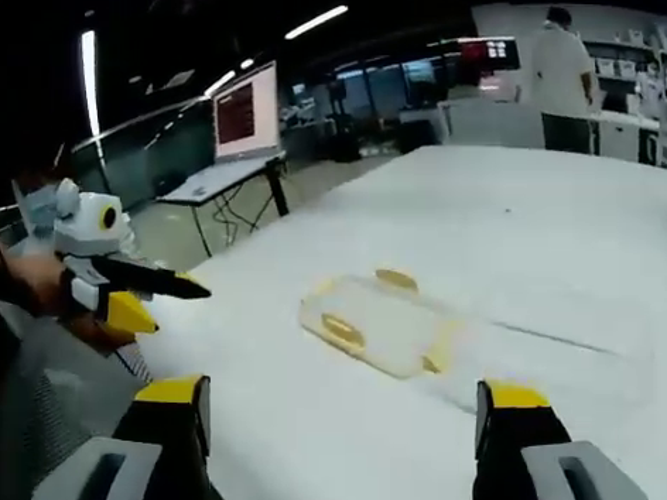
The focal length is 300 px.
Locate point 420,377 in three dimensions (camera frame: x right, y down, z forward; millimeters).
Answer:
(80, 117, 249)

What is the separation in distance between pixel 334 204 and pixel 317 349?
1.588 feet

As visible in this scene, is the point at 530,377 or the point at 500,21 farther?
the point at 500,21

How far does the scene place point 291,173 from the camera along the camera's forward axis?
5.333 meters

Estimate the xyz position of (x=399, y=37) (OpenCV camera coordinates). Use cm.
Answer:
(113.9, -371.5, 418.5)

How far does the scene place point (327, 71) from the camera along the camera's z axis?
4.716m

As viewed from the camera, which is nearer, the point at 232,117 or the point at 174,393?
the point at 174,393

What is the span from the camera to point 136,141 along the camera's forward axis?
4.377m

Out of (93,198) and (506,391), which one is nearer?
(506,391)

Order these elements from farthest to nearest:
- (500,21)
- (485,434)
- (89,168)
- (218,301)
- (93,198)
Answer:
(89,168) > (500,21) > (218,301) > (93,198) > (485,434)

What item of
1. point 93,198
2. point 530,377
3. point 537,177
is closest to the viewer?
point 530,377

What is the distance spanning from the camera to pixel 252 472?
0.193 metres

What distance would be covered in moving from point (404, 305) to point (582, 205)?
1.460 ft

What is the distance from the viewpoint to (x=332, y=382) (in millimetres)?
270

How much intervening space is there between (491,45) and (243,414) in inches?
136.85

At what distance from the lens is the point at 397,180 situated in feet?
2.635

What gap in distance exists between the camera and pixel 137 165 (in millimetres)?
4463

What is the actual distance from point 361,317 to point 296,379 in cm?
10.7

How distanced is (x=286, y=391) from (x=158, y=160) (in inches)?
222.62

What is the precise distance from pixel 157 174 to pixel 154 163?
227 millimetres

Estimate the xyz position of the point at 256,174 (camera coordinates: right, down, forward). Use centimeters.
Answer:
(-18.1, -17.8, 67.3)

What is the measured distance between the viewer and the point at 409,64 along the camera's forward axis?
13.946ft

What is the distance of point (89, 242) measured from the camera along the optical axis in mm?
227
